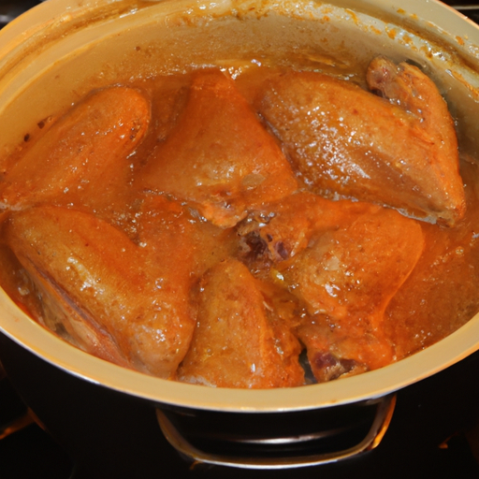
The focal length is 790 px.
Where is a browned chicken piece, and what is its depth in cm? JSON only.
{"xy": [370, 138], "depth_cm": 36.1}
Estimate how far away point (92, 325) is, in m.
0.343
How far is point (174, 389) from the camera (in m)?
0.294
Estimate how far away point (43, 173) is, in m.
0.357
